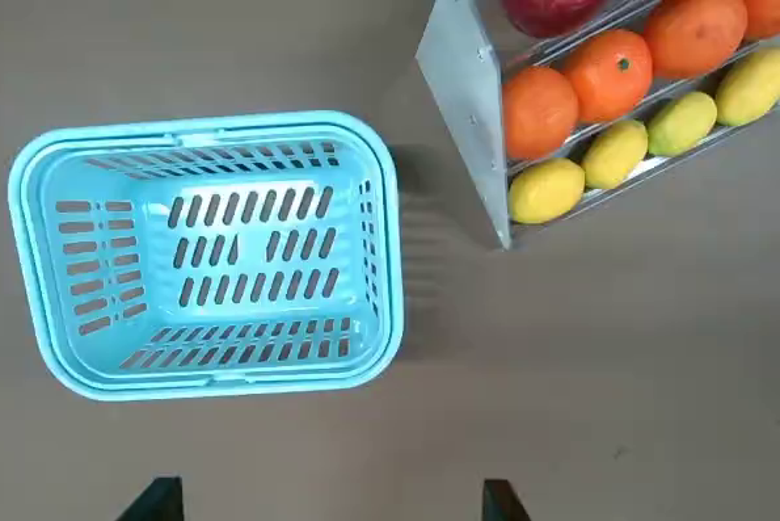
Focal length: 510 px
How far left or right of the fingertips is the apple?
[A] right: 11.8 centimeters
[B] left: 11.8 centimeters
A
